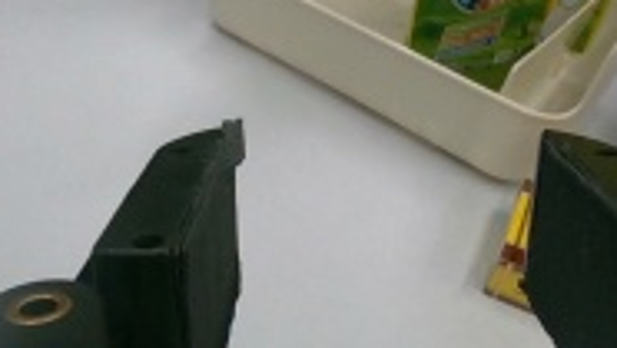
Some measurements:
Prompt: Camera-to-point at 406,283 range? In centimeters, please. Format: JSON
Response: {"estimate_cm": 30.6}

Prompt: Is the point at 363,316 nearer to the camera than the point at 263,177, or the other way round? Format: JSON
Response: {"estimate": "point at 363,316"}

Prompt: More than 5 centimeters between the camera and the point at 588,260? Format: JSON
Response: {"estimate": true}

